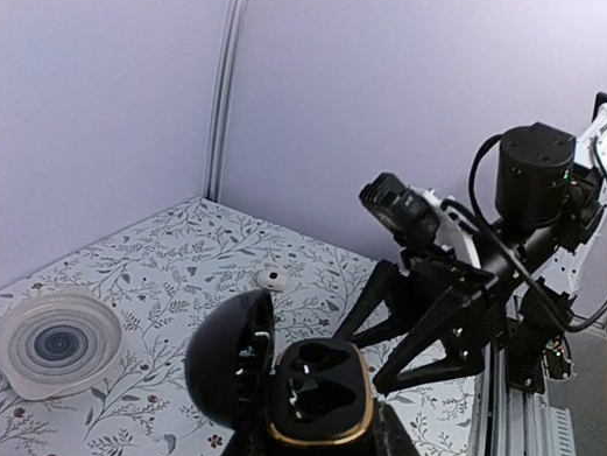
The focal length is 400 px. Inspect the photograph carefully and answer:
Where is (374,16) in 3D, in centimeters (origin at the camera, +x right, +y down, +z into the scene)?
(14.1, -42.7, 71.9)

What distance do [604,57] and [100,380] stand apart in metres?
0.97

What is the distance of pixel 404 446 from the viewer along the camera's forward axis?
69mm

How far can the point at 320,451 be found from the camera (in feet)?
0.22

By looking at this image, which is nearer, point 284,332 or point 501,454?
point 501,454

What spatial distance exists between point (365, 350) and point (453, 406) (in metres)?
0.16

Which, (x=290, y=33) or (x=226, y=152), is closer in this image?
(x=290, y=33)

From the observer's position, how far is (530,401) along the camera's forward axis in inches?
19.55

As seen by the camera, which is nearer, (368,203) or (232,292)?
(368,203)

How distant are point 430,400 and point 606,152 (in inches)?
15.20

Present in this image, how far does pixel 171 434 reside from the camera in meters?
0.38

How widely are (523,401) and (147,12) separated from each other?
2.964 ft

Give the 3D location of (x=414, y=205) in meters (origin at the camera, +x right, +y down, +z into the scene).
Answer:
(0.067, -0.013, 0.235)

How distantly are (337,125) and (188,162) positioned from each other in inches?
14.04

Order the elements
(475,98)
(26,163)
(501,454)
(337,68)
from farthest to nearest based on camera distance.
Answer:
(337,68), (475,98), (26,163), (501,454)

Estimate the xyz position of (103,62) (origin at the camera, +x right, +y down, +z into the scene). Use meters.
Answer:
(-0.339, -0.275, 0.572)

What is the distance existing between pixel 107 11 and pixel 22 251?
16.33 inches

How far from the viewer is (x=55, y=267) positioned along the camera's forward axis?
1.952 ft

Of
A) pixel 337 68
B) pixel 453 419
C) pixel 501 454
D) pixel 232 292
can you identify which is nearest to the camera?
pixel 501 454

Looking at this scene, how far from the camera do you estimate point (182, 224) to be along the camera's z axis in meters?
0.82

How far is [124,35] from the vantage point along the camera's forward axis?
23.10 inches

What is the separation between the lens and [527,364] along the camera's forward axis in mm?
564

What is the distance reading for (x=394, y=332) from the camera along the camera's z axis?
307mm
